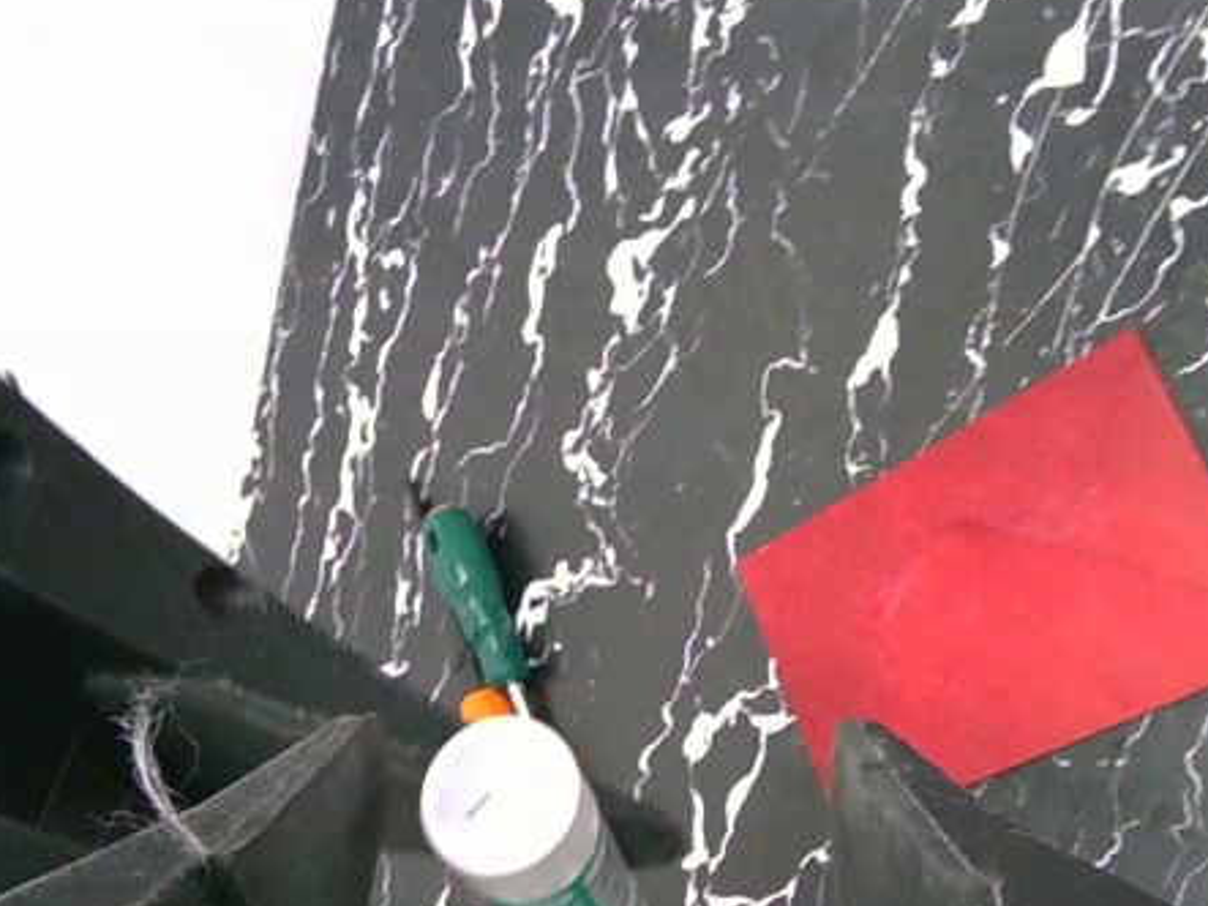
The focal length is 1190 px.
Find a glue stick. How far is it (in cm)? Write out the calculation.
Location: (511, 822)
Edges: (480, 894), (606, 830)
Size in the image = sqrt((606 - 480)**2 + (894 - 830)**2) = 141 px
Physical size ~ 1.7 cm
Depth = focal length * physical size / size in the image = 1190 * 1.7 / 141 = 14.3 cm
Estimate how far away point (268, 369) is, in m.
0.665
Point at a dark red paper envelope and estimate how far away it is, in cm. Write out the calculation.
Location: (1018, 593)
Edges: (929, 450), (1074, 740)
Size in the image = sqrt((1074 - 929)**2 + (740 - 450)**2) = 324 px
Physical size ~ 10.8 cm
Depth = focal length * physical size / size in the image = 1190 * 10.8 / 324 = 39.7 cm
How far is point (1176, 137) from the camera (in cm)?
35.8
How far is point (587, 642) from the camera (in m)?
0.507
